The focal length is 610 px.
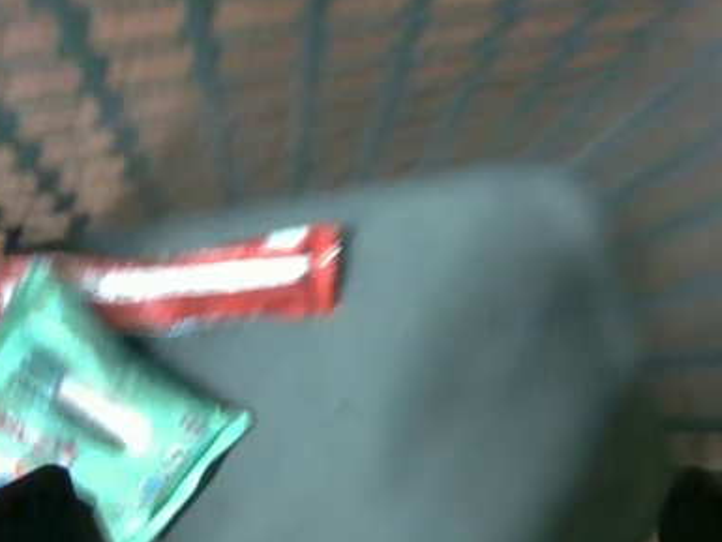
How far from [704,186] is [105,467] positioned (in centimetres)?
30.3

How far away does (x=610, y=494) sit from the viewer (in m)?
0.339

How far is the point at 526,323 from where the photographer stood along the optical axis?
1.164 ft

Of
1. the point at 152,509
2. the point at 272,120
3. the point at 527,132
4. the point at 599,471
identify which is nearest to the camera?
the point at 272,120

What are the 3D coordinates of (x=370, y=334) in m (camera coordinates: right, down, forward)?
(0.006, 0.036, 0.339)

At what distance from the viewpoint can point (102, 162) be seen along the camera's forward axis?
0.249 meters

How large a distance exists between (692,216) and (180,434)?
0.876ft

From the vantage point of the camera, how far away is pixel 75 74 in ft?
0.631

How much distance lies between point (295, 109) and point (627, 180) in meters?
0.191

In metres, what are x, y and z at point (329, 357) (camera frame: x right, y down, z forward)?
(-0.017, 0.047, 0.333)

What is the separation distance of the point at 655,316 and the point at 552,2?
198mm

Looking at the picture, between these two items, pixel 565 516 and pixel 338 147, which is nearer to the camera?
pixel 338 147

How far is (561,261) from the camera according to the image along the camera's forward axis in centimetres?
36.7

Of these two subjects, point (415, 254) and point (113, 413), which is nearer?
point (113, 413)

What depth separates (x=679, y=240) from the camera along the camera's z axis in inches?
12.09

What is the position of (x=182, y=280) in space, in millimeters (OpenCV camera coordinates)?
(-86, 5, 295)

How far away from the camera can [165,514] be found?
279mm

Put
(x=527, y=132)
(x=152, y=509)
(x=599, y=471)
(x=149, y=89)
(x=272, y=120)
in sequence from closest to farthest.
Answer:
(x=149, y=89) → (x=272, y=120) → (x=152, y=509) → (x=527, y=132) → (x=599, y=471)

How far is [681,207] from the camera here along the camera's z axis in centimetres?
30.0

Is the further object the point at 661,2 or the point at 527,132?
the point at 527,132

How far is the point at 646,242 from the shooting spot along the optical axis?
0.330 m

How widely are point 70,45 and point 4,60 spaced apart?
2.0cm
